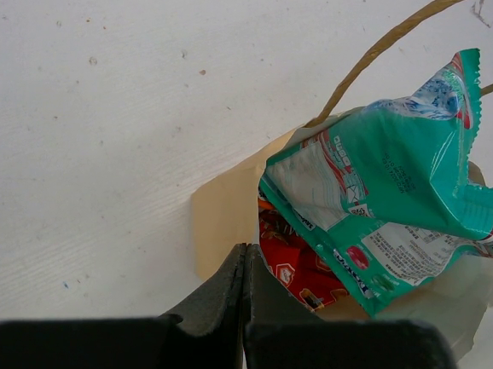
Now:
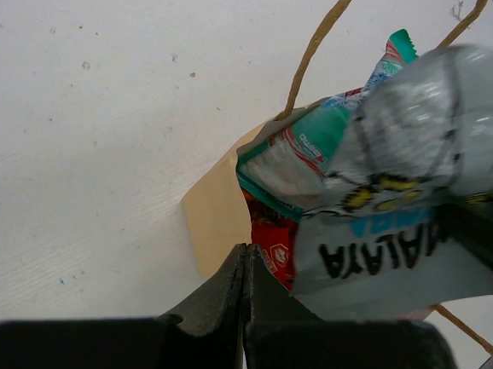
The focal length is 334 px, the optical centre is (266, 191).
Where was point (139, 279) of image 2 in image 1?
[144, 284]
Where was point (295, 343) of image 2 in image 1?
on the gripper
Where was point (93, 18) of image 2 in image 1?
[101, 11]
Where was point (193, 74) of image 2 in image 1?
[203, 72]
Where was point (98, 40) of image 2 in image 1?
[106, 34]
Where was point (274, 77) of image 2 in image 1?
[287, 75]
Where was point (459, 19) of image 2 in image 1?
[480, 17]
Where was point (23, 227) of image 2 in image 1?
[26, 229]
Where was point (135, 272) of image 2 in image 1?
[140, 276]
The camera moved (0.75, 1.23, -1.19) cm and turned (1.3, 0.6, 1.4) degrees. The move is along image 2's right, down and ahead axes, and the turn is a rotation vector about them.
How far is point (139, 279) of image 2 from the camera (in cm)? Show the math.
In image 1: (144, 284)
Lens distortion: small
With the camera's turn undone = (144, 284) rotated by (-1.3, -0.6, -1.4) degrees = (142, 296)
Disparity in y = 296 - 279 = 17 px
Pixels from centre = 296 - 191 = 105 px
Depth = (focal length × move down - pixels from centre × move ahead) / disparity = (334 × 1.23 - 105 × (-1.19)) / 17 = (410.82 - (-124.95)) / 17 = 535.77 / 17 = 31.5 cm
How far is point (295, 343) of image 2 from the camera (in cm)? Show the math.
In image 1: it moves with the camera, so can't triangulate
Depth by eye ≈ 3.2 cm
